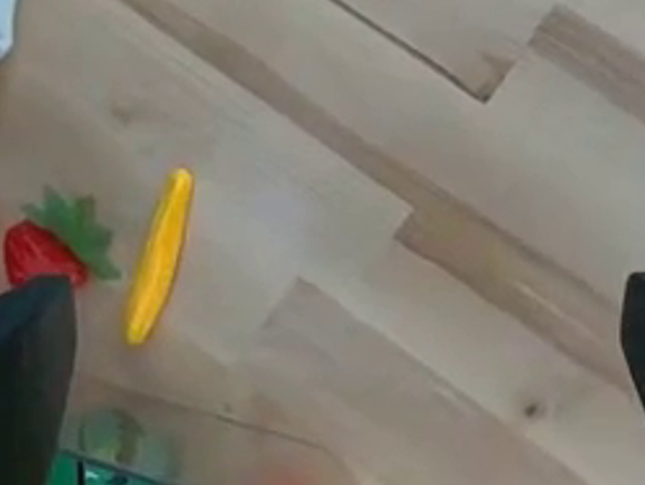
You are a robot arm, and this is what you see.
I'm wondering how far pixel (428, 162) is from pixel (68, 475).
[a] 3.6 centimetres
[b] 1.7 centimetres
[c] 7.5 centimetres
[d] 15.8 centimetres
d

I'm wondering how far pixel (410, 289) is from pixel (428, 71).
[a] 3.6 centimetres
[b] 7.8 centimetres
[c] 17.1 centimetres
b

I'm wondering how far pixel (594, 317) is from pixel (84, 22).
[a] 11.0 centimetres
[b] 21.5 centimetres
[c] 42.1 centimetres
b

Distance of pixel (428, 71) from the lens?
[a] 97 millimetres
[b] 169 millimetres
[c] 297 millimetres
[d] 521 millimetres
c

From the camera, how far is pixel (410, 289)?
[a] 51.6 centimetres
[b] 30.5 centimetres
b

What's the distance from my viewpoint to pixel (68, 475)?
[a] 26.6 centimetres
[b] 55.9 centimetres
a

